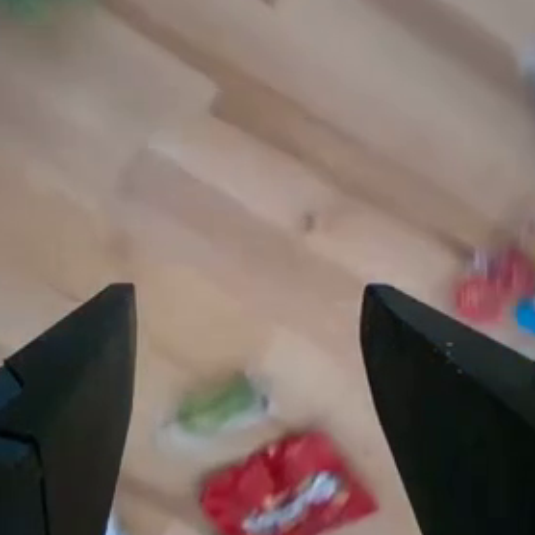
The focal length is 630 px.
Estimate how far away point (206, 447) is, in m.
0.347
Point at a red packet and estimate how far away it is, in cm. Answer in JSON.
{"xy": [289, 495], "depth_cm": 34.5}
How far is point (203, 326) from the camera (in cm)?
32.9
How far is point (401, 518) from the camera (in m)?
0.358
